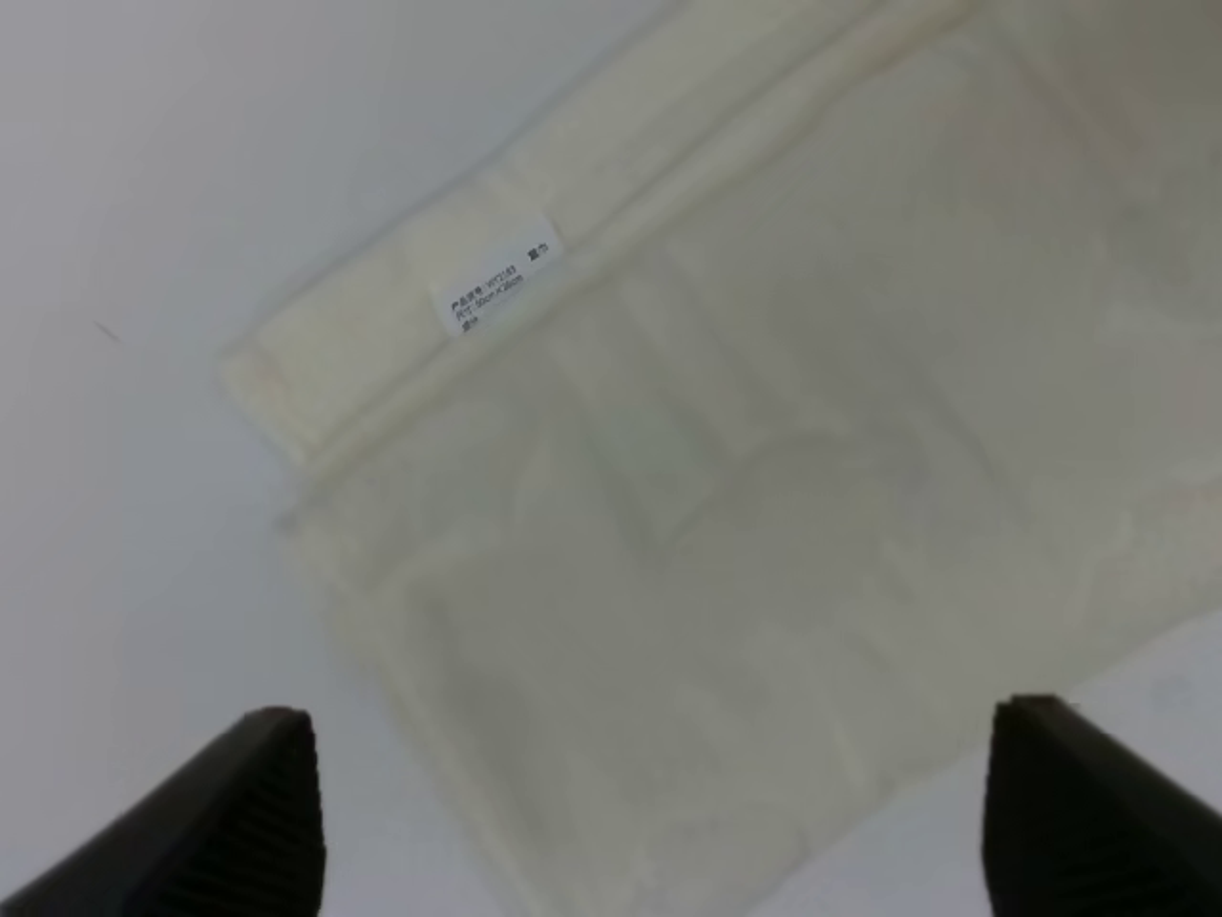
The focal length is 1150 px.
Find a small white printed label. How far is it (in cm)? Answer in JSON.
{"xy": [495, 298], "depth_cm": 23.2}
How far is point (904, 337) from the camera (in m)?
0.221
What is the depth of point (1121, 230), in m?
0.222
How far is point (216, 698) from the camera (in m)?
0.240
